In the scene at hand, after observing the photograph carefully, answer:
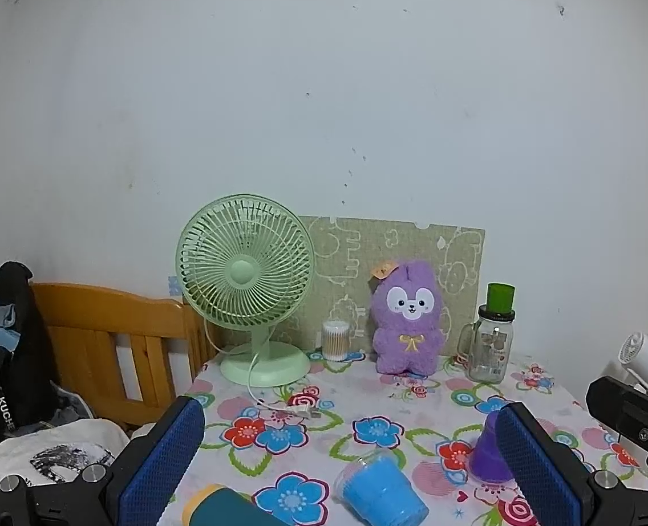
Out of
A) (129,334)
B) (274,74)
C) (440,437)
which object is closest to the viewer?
(440,437)

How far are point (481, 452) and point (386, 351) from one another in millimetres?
311

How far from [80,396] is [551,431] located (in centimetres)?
112.1

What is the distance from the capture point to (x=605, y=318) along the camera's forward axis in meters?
0.69

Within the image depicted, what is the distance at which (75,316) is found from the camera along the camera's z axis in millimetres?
735

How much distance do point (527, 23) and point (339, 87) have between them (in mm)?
514

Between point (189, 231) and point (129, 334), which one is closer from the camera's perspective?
point (189, 231)

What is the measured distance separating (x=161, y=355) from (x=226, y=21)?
31.02 inches

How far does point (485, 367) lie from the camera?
585mm

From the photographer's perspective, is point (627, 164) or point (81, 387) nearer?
point (627, 164)

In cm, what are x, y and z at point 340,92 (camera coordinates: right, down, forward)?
(2.9, -35.4, 66.6)

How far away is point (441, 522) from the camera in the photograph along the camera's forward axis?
27.8cm

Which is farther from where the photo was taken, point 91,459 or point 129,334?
point 129,334

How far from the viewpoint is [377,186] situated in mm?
694

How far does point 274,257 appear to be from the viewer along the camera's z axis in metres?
0.52

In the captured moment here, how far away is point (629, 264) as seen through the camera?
666mm

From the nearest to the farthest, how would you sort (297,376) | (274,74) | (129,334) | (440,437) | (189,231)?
(440,437)
(189,231)
(297,376)
(274,74)
(129,334)

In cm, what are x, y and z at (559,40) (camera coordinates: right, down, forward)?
(56.7, -58.2, 59.6)

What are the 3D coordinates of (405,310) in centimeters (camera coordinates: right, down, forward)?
(15.2, 8.8, 63.9)

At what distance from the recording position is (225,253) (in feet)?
1.66

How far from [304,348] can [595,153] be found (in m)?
0.85

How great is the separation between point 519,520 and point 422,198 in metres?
0.60

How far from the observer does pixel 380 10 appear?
629 mm
